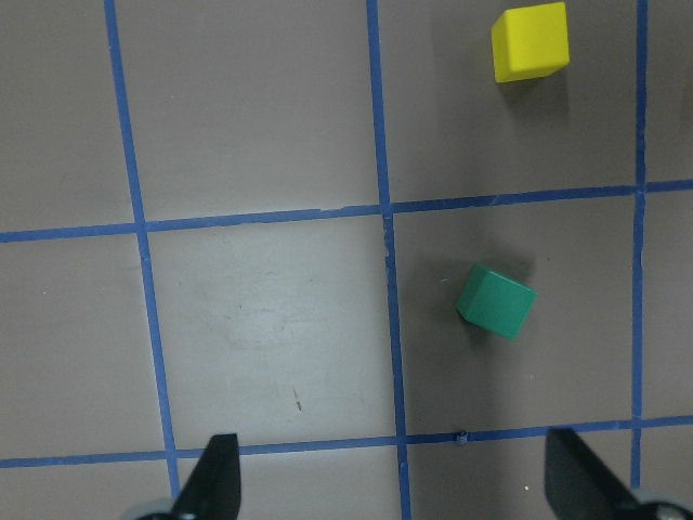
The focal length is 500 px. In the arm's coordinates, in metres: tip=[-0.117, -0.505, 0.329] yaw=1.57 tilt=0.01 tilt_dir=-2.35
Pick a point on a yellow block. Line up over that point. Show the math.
Yellow block: at (530, 40)
Where the gripper would land: (367, 284)
Gap right in the picture ~ 0.137 m
Gap up in the picture ~ 0.210 m
Picture right, in the arm's axes = (cos(yaw), sin(yaw)) = (cos(1.57), sin(1.57)) = (0.001, 1.000)
Picture up, in the arm's axes = (-sin(yaw), cos(yaw)) = (-1.000, 0.001)
Move = gap right * picture right + gap up * picture up = 0.137 * (0.001, 1.000) + 0.210 * (-1.000, 0.001) = (-0.210, 0.137) m
New position = tip + move = (-0.117, -0.505) + (-0.210, 0.137) = (-0.327, -0.368) m
Length of the move = sqrt((-0.210)**2 + 0.137**2) = 0.251 m
Lined up before the move (within 0.02 m)? 0.251 >= 0.02, so no
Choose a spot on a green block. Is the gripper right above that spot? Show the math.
Green block: at (497, 301)
Where the gripper would land: (367, 284)
Gap right in the picture ~ 0.114 m
Gap up in the picture ~ -0.010 m
Picture right, in the arm's axes = (cos(yaw), sin(yaw)) = (cos(1.57), sin(1.57)) = (0.001, 1.000)
Picture up, in the arm's axes = (-sin(yaw), cos(yaw)) = (-1.000, 0.001)
Move = gap right * picture right + gap up * picture up = 0.114 * (0.001, 1.000) + (-0.010) * (-1.000, 0.001) = (0.010, 0.114) m
New position = tip + move = (-0.117, -0.505) + (0.010, 0.114) = (-0.107, -0.391) m
Length of the move = sqrt(0.010**2 + 0.114**2) = 0.114 m
Lined up (within 0.02 m)? 0.114 >= 0.02, so no
